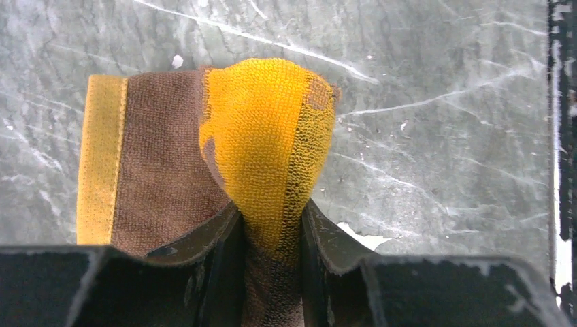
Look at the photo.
From the camera's view, the towel near (207,136) is located, with respect to the hand, on the left.
Along the image's vertical axis, the towel near (207,136) is displaced from the small white scrap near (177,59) in this direction: down.
In order to be centred horizontally, the small white scrap would have to be shifted to the right.
